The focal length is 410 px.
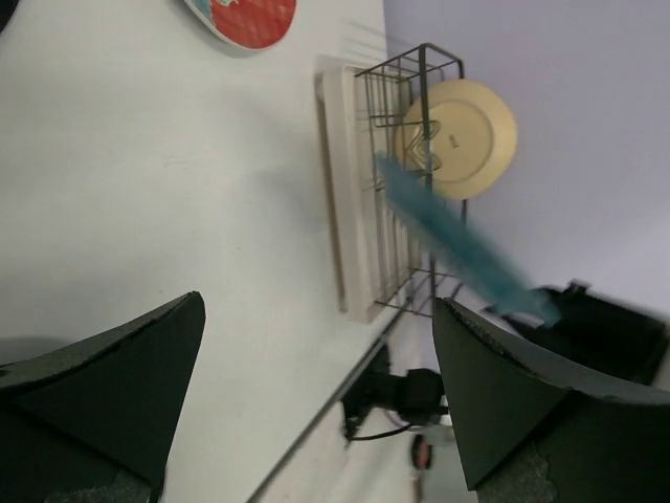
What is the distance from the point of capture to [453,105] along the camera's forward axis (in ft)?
2.194

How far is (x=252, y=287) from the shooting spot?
0.463 meters

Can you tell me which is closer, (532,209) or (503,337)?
(503,337)

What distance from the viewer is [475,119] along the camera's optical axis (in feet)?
2.174

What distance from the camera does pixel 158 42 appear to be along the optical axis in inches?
13.43

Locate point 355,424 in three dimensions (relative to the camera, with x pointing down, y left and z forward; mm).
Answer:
(291, -37, 697)

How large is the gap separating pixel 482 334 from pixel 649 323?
0.287 metres

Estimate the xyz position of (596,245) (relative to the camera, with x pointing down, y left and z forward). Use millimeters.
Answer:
(-16, -490, 758)

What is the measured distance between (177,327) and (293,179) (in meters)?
0.417

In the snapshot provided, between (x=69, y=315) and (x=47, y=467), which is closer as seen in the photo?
(x=47, y=467)

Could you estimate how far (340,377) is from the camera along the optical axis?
0.666 m

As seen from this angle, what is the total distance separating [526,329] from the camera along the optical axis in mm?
342

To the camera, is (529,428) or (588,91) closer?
(529,428)

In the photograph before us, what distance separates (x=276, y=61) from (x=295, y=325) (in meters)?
0.328

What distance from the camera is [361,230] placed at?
619 millimetres

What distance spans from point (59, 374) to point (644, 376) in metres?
0.373

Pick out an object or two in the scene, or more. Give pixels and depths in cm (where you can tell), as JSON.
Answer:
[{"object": "red plate", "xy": [245, 17], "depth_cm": 41.2}, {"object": "cream-tan plate", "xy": [461, 136], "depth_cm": 67.9}, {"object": "blurred teal plate", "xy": [461, 245], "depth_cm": 28.8}, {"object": "rack", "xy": [397, 211]}]

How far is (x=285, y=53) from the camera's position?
0.495m
